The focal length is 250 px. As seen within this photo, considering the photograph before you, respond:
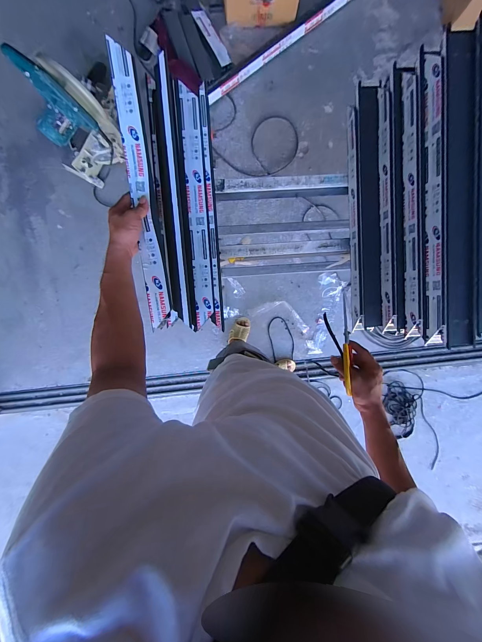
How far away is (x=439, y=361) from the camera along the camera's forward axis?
1.46m

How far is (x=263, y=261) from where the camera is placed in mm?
1384

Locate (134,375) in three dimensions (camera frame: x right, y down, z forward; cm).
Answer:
(-16.6, 8.5, 39.7)

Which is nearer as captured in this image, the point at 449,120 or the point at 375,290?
the point at 449,120

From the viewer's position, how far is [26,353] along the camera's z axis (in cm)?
143.0

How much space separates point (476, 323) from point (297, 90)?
59.51 inches

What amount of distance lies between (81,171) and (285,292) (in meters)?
1.20

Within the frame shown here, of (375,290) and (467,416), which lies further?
(467,416)

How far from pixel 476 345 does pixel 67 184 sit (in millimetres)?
2387

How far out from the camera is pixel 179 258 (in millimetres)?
558

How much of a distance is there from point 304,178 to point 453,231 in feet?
1.19

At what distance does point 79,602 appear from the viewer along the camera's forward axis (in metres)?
0.14

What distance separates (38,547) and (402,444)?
1857mm

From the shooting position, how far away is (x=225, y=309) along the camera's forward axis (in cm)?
136.2

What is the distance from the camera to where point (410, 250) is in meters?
0.57

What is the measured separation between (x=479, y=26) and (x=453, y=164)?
0.821 ft

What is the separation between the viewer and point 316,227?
42.12 inches

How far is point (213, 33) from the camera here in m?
1.27

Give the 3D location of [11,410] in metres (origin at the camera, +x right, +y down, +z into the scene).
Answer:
(-1.383, 0.541, 1.534)

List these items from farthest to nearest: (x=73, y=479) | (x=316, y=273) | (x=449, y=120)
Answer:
1. (x=316, y=273)
2. (x=449, y=120)
3. (x=73, y=479)

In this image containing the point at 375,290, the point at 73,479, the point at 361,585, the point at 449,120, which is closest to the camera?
the point at 361,585

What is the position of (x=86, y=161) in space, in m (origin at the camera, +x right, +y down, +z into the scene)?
(-0.764, -0.789, 1.261)

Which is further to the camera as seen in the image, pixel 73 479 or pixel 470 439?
pixel 470 439
